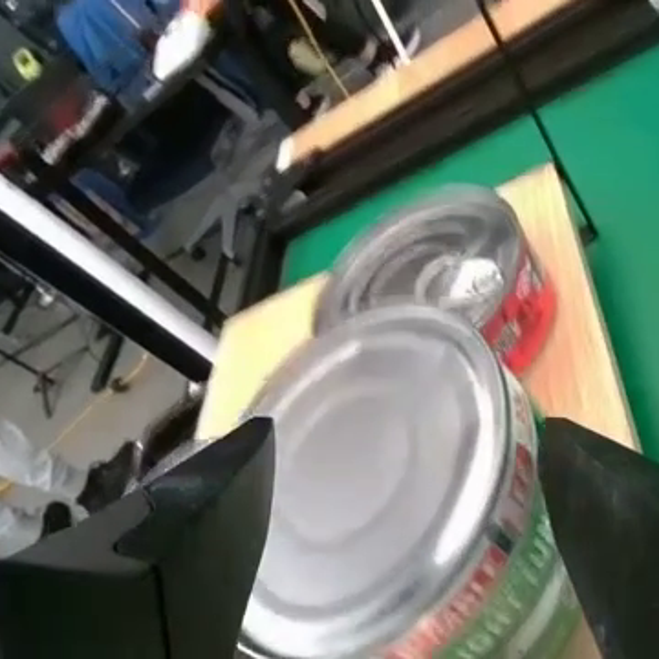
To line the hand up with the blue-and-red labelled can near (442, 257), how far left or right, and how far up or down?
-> 1.9 cm right, then 0.9 cm up
